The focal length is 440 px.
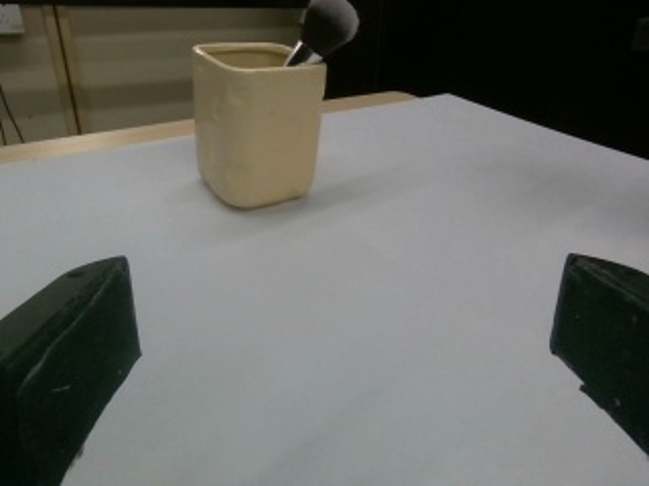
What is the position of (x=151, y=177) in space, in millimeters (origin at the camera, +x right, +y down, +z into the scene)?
(-151, -57, 374)

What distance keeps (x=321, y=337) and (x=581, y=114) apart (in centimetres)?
108.5

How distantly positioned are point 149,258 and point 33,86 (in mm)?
1307

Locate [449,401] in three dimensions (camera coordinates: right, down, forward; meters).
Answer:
(0.061, 0.078, 0.219)

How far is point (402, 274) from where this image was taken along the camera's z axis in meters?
0.301

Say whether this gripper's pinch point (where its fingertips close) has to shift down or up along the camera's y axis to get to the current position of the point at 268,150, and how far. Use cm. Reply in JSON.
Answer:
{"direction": "up", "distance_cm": 7.5}

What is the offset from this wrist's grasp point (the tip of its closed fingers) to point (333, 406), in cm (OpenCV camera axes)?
(0.1, 7.0, 9.5)

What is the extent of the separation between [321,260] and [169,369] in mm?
128

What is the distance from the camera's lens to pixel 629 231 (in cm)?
39.2

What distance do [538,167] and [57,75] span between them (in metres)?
1.369

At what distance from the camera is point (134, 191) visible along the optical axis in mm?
352

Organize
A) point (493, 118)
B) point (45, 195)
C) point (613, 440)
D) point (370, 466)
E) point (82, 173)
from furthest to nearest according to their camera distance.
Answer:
point (493, 118) > point (82, 173) > point (45, 195) > point (613, 440) > point (370, 466)

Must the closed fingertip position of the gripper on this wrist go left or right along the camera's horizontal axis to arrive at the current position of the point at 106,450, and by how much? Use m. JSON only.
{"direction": "left", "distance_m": 0.093}

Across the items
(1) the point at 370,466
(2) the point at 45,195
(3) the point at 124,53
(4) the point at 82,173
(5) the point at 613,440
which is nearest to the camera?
(1) the point at 370,466

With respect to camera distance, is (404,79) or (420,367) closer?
(420,367)

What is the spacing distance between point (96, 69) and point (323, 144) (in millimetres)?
1223

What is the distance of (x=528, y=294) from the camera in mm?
300

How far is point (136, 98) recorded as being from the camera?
4.878 feet

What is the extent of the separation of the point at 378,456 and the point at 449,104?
1.945 ft

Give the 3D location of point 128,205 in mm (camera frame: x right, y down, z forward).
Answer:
(-152, -29, 333)

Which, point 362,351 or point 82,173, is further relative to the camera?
point 82,173

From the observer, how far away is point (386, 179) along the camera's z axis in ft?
1.396

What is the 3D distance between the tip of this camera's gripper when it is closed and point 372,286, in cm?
17.6

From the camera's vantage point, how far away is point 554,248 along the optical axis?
35.4 centimetres

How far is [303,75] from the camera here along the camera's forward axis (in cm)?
30.4

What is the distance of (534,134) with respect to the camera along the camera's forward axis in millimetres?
590

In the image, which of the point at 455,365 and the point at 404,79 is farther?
the point at 404,79
